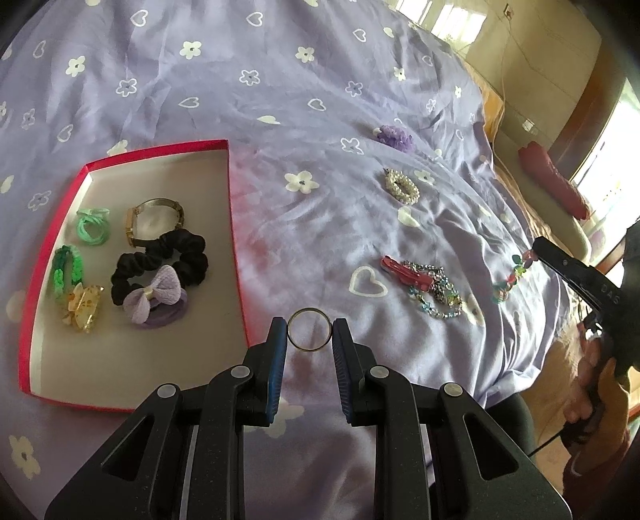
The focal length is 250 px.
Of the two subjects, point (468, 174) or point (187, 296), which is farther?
point (468, 174)

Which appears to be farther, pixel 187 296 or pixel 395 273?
pixel 395 273

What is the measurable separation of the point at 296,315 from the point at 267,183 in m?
0.163

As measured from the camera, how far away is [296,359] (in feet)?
0.554

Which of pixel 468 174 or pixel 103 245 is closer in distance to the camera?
pixel 103 245

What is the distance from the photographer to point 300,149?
0.321 m

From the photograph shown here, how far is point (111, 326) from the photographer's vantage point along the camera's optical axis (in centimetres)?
14.5

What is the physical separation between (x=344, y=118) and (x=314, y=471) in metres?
0.526

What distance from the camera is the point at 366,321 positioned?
0.197 meters

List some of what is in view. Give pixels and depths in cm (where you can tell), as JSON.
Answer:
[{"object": "bedspread", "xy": [280, 100], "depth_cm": 39.0}, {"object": "colourful bead string", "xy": [512, 276]}, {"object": "thin ring", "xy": [309, 330]}, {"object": "red box", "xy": [236, 256]}]

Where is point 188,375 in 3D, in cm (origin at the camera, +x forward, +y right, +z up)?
(14.2, -8.2, -7.6)

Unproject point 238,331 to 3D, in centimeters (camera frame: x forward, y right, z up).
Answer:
(16.8, -5.0, -4.9)

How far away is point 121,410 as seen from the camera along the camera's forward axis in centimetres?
10.0

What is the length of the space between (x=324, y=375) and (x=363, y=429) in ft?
0.174

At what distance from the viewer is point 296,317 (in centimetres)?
18.8

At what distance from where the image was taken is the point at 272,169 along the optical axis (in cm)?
29.0

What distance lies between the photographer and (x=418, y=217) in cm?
31.5

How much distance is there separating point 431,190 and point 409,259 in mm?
169
